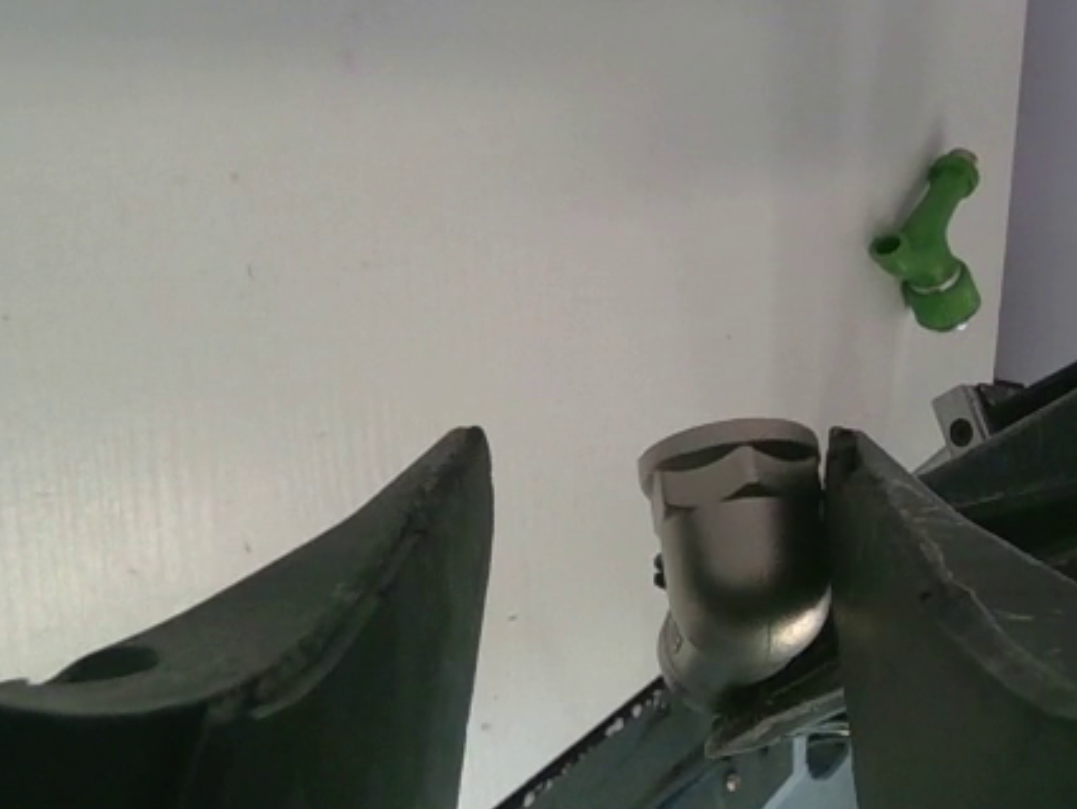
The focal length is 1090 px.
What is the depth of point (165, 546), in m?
0.260
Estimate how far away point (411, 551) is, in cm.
9.9
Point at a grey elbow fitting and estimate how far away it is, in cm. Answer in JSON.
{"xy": [733, 470], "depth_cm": 14.3}
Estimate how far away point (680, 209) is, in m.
0.421
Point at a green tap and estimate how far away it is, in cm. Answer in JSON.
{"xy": [913, 254], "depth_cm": 59.1}
